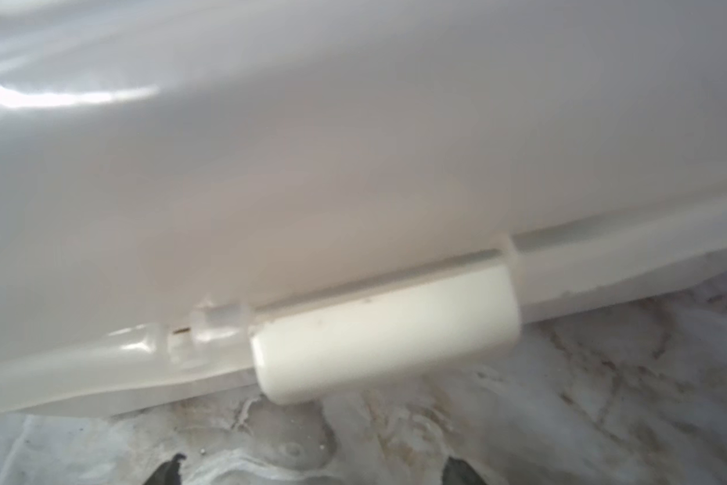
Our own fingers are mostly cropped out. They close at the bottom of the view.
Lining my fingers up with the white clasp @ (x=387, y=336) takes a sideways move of 0.5 in right.
